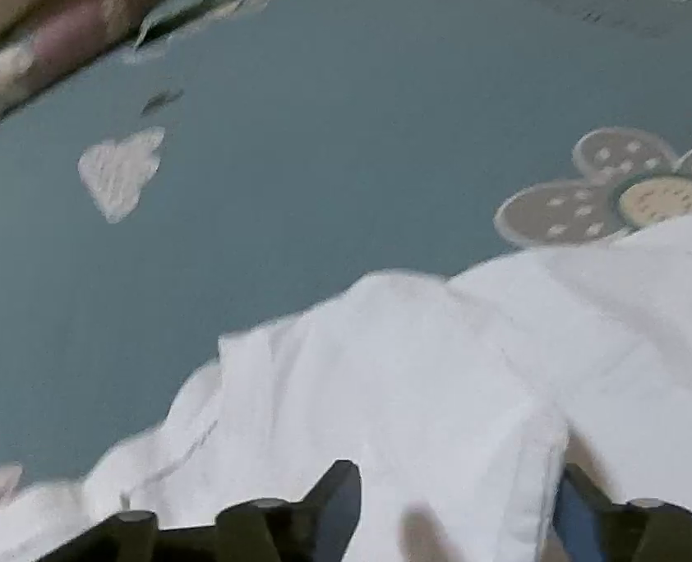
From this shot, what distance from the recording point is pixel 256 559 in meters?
0.081

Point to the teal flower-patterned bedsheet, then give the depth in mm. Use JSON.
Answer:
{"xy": [311, 123], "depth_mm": 420}

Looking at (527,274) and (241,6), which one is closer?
(527,274)

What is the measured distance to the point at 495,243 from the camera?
0.956ft

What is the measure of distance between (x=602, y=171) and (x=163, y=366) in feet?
0.815

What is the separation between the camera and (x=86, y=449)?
0.265m

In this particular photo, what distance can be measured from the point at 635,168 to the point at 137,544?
309mm

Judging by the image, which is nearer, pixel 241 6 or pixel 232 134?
pixel 232 134

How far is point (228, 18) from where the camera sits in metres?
0.661

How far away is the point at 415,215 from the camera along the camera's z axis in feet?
1.048

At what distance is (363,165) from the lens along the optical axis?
1.200ft

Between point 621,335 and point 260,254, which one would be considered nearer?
point 621,335

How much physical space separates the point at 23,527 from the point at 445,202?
0.867 feet

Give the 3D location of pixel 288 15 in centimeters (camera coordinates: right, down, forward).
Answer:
(-6.7, -27.9, 61.1)

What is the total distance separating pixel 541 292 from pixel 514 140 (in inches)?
5.12

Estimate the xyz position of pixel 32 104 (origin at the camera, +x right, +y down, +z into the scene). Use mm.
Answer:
(-388, -219, 669)

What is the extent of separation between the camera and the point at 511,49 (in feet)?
1.438

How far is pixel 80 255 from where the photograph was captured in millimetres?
384
